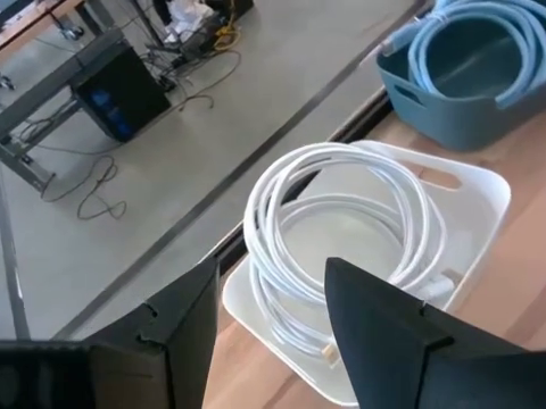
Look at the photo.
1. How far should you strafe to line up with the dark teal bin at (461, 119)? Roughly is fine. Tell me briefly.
196 mm to the right, roughly.
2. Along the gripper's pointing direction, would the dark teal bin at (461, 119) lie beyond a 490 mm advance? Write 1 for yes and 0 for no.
0
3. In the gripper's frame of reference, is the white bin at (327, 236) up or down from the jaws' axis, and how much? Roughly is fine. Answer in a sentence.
Shift 74 mm down.
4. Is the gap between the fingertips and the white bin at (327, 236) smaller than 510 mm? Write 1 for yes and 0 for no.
1
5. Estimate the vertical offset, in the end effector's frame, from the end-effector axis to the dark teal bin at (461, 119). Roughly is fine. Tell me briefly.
17 mm up relative to the gripper axis.
